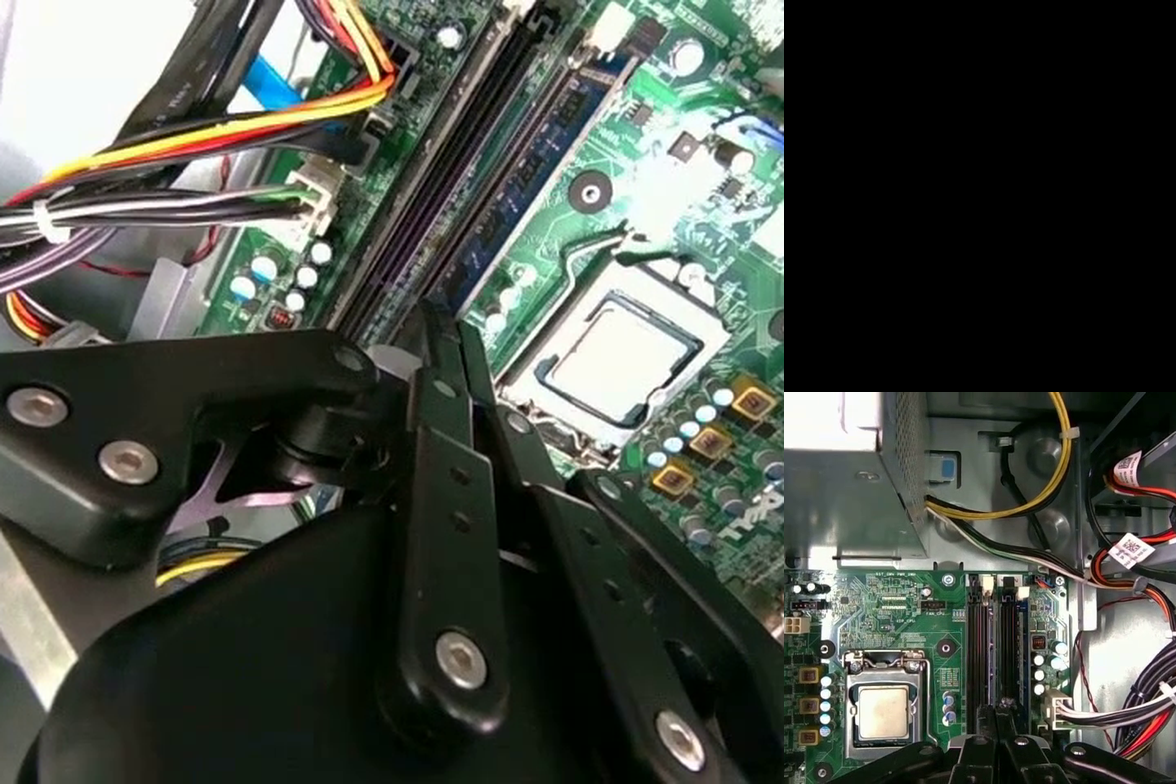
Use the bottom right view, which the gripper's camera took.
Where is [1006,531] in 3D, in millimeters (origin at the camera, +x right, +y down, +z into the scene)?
(18, -39, 223)

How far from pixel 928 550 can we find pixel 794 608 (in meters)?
0.089

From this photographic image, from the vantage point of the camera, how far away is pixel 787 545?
0.551ft

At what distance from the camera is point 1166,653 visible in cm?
16.6

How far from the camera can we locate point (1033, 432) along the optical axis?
230mm

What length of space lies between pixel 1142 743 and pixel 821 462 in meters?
0.181

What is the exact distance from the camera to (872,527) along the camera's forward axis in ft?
0.432

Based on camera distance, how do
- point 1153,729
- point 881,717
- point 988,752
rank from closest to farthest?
point 988,752, point 1153,729, point 881,717

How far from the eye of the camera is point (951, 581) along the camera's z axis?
0.208 m

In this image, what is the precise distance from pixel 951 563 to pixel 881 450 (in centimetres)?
15.0

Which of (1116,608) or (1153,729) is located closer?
(1153,729)

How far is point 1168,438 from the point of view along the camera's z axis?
0.146 metres

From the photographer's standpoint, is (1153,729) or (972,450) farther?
(972,450)

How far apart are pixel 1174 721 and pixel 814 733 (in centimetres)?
24.7

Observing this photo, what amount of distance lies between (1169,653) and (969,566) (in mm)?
127

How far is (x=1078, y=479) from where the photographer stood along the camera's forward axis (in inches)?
8.94

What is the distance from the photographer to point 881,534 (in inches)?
5.73

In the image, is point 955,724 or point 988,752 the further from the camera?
point 955,724

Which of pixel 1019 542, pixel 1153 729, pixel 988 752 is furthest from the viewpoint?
pixel 1019 542

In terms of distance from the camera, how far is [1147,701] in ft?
0.546

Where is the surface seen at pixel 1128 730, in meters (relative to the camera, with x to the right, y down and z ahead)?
(0.077, 0.074, 0.166)

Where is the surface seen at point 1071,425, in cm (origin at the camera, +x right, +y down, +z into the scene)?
(6.3, -11.3, 22.5)

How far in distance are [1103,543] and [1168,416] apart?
0.201ft
